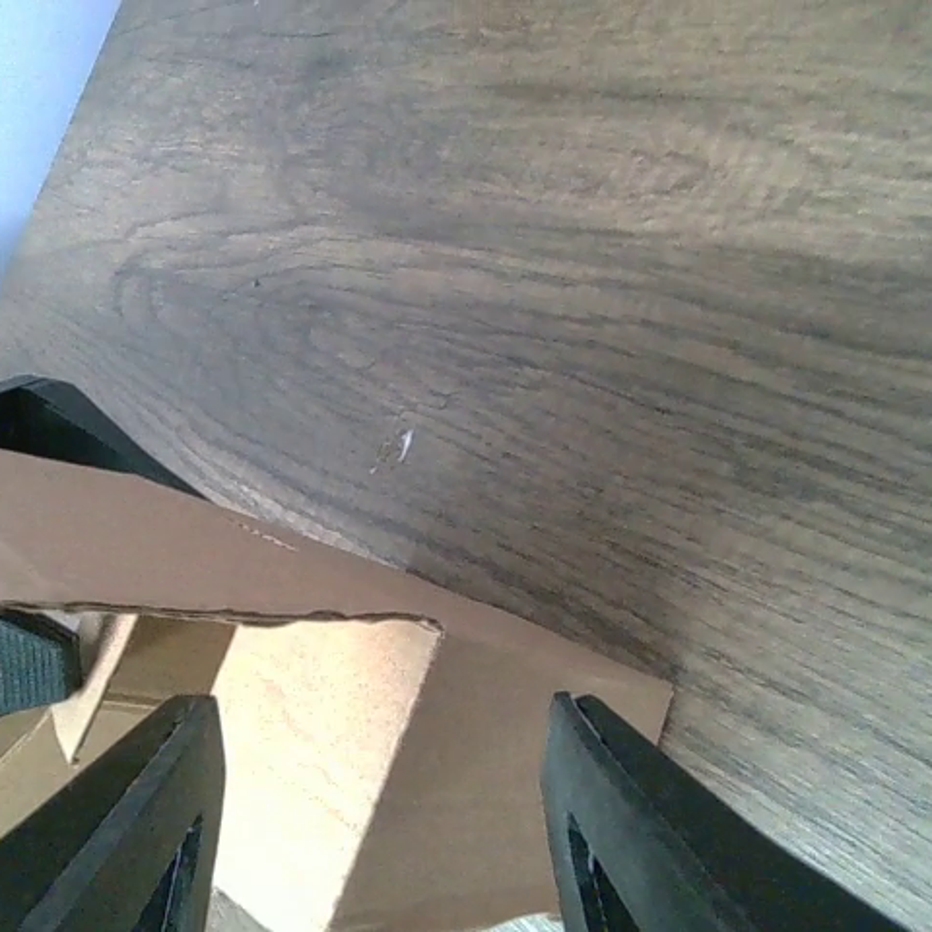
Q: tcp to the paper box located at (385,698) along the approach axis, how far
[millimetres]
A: 25
